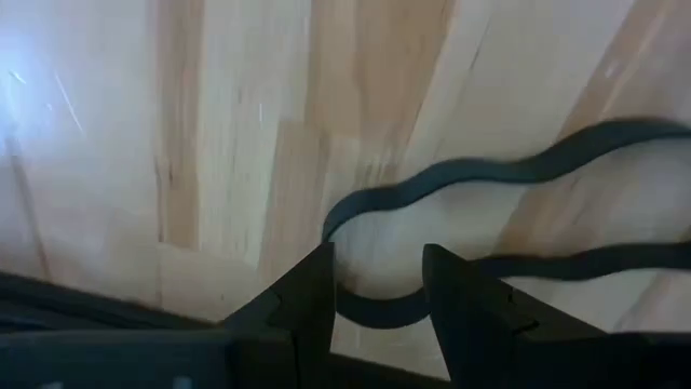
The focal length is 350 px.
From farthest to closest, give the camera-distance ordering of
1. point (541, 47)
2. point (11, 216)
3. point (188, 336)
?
point (11, 216)
point (541, 47)
point (188, 336)

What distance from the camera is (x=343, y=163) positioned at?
12.2 centimetres

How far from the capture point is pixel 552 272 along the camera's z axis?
134mm

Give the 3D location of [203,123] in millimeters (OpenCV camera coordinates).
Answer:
(-50, -25, 120)

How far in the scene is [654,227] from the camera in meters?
0.12

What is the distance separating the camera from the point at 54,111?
0.403 feet

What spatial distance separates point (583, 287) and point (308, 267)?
0.12 metres

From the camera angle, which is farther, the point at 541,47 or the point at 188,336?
the point at 541,47

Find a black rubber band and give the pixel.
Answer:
(475,178)

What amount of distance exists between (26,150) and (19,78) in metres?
0.03

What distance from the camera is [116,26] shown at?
106mm

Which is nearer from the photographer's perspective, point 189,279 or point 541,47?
point 541,47

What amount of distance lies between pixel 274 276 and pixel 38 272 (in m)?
0.12

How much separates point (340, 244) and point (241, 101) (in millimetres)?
65

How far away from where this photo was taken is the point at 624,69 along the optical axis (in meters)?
0.10

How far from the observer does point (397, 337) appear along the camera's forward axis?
0.17 metres

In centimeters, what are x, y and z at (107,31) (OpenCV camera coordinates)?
(-7.5, -5.1, 10.7)

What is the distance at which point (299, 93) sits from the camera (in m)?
0.11
